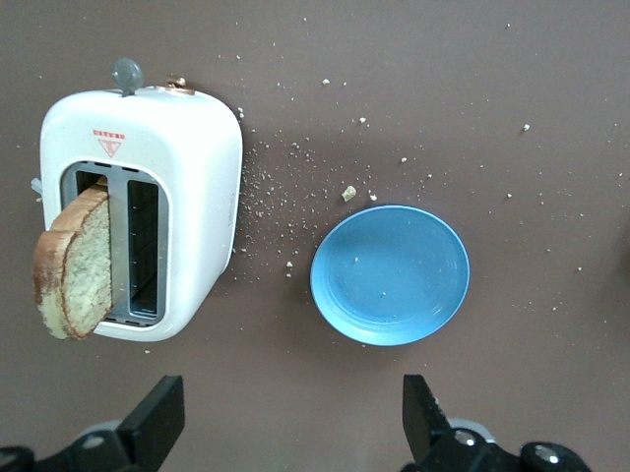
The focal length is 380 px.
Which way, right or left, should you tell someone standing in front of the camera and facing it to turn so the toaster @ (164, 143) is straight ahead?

right

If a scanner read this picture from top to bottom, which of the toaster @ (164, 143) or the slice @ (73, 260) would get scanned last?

the slice

